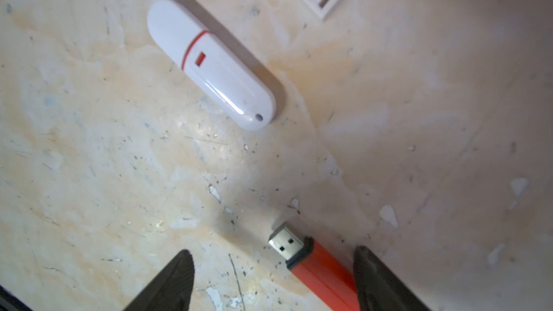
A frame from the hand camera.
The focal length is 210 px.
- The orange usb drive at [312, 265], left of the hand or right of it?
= right
